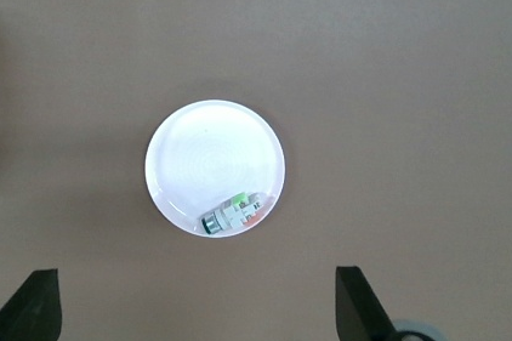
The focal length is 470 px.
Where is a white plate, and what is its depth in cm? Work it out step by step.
Pixel: (214, 152)
Edges: (146, 169), (284, 169)
Size in pixels = 284 − 146 = 138 px
Real size ≈ 18.4 cm
Depth = focal length × real size ÷ size in pixels = 470 × 18.4 ÷ 138 = 62.7 cm
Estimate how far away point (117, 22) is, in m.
0.619
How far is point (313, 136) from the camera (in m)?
0.629
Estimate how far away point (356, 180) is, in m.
0.633
